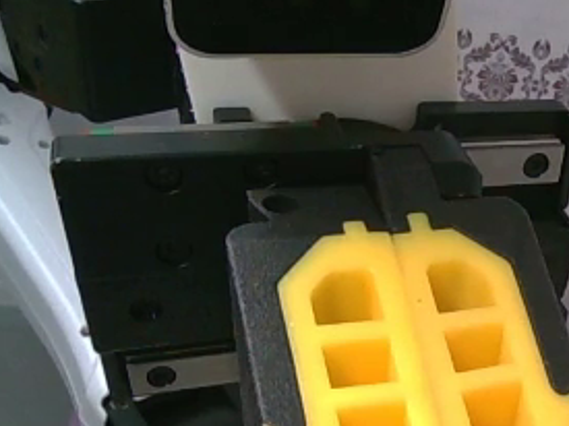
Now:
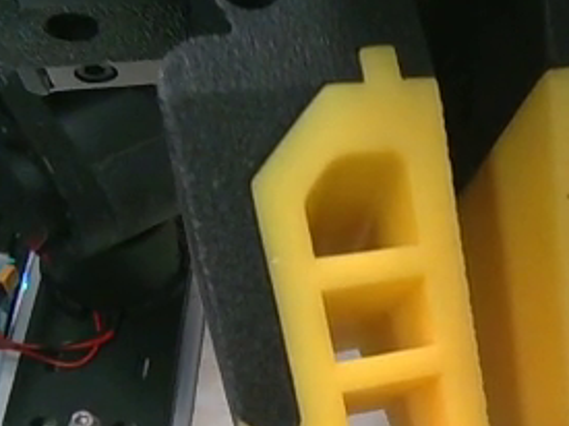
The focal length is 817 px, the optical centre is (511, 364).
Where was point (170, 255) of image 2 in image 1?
out of view
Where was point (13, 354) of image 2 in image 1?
out of view
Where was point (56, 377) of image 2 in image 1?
out of view
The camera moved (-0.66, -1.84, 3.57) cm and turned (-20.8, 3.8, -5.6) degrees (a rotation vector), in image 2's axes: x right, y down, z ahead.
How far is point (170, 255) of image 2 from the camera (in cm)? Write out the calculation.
Same point in image 1: out of view, so can't triangulate
Estimated depth ≈ 39.5 cm
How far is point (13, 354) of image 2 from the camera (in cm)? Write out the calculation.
Same point in image 1: out of view, so can't triangulate
Estimated depth ≈ 39.4 cm
